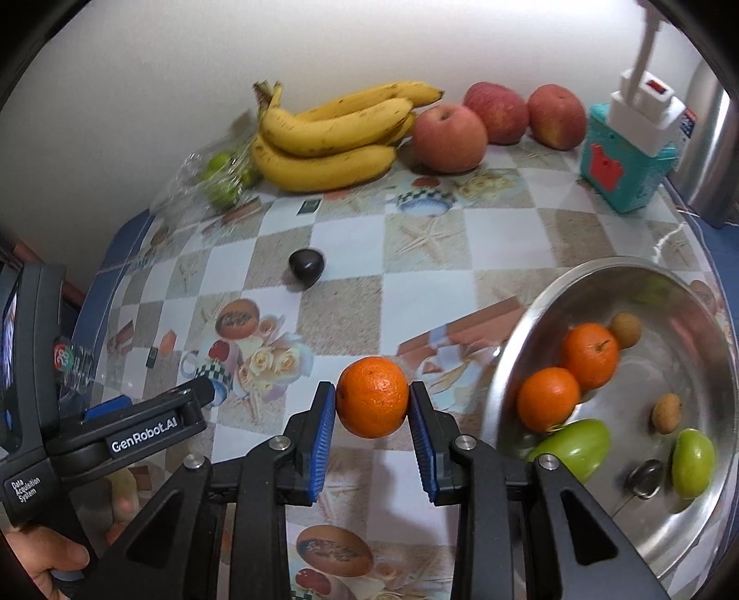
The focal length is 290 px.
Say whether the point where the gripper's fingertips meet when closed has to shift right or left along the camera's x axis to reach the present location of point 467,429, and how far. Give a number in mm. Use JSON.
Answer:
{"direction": "right", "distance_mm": 58}

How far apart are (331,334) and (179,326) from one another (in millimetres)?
184

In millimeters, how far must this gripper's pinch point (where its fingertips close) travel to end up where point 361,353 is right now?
64

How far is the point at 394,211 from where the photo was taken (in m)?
0.234

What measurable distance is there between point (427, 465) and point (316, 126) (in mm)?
287

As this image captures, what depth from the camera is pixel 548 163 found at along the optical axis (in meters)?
0.222

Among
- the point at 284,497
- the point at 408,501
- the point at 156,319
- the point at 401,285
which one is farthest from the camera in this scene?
the point at 156,319

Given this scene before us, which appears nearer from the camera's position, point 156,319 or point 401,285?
point 401,285

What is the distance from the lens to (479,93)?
0.213 meters

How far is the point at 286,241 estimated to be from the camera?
0.255m

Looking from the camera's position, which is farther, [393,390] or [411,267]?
[411,267]

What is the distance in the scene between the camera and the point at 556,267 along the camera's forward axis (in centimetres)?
17.6

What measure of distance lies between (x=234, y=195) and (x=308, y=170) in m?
0.117

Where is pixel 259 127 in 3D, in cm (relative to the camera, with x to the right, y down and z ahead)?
(-12.7, -22.3, 26.0)

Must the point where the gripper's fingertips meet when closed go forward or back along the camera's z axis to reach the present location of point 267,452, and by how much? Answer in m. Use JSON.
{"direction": "back", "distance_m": 0.059}

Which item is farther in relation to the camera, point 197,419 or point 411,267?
point 411,267

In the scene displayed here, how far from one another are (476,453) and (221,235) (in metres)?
0.332

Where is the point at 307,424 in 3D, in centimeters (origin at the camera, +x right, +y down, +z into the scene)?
(-1.9, 3.4, 8.5)

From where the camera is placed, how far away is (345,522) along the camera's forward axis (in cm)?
14.6

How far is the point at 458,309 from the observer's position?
0.185 m

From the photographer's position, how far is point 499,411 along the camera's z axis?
0.410 ft

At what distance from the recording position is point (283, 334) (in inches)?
8.49

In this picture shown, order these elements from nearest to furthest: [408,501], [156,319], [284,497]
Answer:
1. [284,497]
2. [408,501]
3. [156,319]

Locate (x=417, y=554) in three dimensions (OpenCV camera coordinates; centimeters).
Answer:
(3.0, 14.4, 12.6)

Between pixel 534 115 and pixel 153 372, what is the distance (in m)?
0.507

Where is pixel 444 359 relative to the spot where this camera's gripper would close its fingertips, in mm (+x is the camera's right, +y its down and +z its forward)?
(48, -10, 45)

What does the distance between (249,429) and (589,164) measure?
1.264ft
